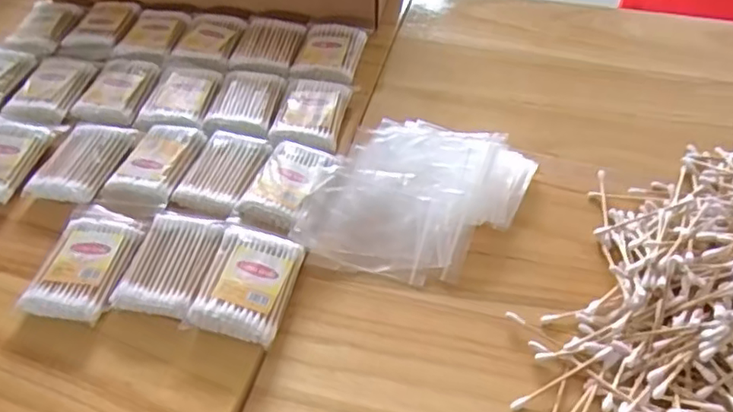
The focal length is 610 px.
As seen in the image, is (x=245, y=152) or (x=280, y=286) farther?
(x=245, y=152)

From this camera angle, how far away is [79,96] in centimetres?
54.3

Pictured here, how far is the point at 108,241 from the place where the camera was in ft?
1.391

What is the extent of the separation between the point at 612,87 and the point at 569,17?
11.2 centimetres

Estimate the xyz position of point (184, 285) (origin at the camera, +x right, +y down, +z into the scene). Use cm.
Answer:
(-11.9, 5.2, 39.7)

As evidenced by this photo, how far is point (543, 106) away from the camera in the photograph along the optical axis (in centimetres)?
52.7

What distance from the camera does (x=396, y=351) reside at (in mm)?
383

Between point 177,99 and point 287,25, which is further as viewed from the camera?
point 287,25

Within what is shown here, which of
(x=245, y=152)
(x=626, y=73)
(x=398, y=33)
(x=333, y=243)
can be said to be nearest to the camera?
(x=333, y=243)

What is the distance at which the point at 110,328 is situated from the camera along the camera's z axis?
1.294ft

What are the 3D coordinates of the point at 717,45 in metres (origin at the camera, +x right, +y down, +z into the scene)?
(0.332, -0.152, 0.573)

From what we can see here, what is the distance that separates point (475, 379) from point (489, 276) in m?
0.076

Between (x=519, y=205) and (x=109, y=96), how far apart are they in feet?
1.200

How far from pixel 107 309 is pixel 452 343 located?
225mm

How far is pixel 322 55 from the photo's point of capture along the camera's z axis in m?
0.562

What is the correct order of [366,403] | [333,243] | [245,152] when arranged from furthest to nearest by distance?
[245,152]
[333,243]
[366,403]

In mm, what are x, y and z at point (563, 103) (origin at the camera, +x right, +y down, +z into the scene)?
(172, -90, 528)

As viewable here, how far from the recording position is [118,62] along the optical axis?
0.571m

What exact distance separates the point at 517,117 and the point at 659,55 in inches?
6.40

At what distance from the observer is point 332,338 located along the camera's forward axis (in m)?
0.393

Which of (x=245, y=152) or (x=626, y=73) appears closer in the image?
(x=245, y=152)

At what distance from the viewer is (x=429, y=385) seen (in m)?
0.368

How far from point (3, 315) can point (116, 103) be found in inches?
8.16
